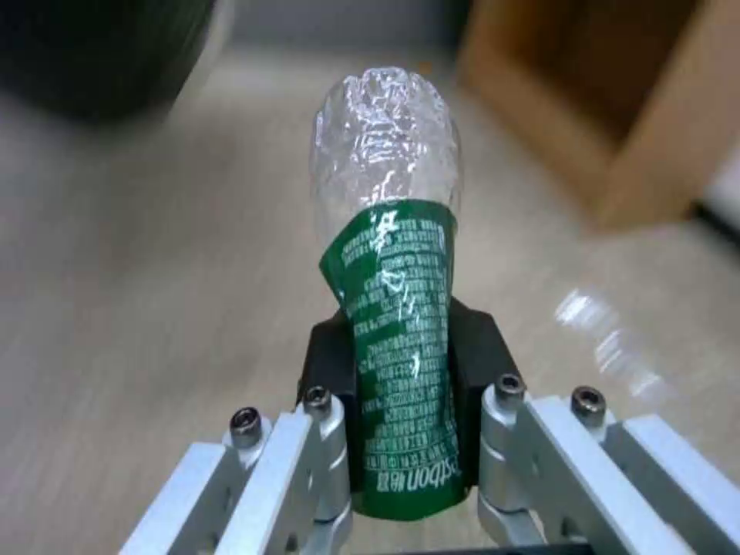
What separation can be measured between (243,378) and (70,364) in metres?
0.118

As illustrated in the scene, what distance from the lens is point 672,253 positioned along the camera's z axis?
0.625 m

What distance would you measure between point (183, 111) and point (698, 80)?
0.696 meters

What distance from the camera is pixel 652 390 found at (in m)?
0.411

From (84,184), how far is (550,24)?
2.936ft

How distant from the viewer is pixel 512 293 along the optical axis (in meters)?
0.451

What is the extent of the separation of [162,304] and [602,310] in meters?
0.496

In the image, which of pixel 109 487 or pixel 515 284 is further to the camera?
pixel 515 284

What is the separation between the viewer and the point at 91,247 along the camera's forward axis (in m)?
0.334

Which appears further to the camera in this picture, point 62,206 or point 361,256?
point 62,206

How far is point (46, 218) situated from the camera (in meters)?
0.341

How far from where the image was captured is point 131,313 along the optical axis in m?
0.306

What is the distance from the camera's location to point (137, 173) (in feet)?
1.341

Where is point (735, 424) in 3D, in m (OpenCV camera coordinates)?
(0.400, 0.124, 0.413)

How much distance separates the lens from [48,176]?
37.2 centimetres

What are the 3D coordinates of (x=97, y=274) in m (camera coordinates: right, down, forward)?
(-0.231, 0.000, 0.320)

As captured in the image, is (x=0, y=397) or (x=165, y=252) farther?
(x=165, y=252)

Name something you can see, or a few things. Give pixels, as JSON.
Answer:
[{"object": "small clear bottle", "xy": [394, 310]}]
